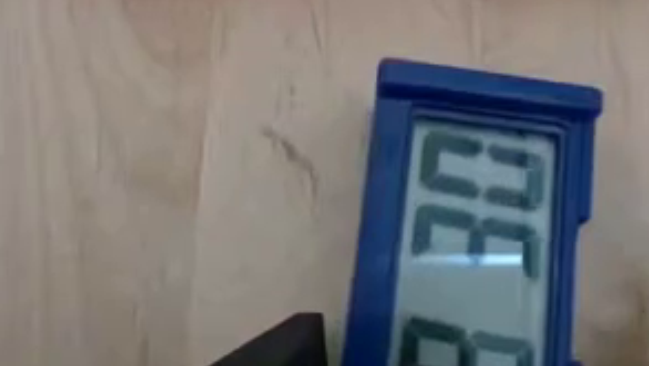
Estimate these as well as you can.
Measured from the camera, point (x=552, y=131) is 10.4 cm away.
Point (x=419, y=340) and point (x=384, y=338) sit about 0.5 cm from each other.
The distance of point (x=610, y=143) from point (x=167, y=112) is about 7.5 cm.
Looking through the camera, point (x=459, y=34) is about 12.5 cm away.
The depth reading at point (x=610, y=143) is 11.7 cm.
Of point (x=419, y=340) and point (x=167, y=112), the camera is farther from point (x=167, y=112).
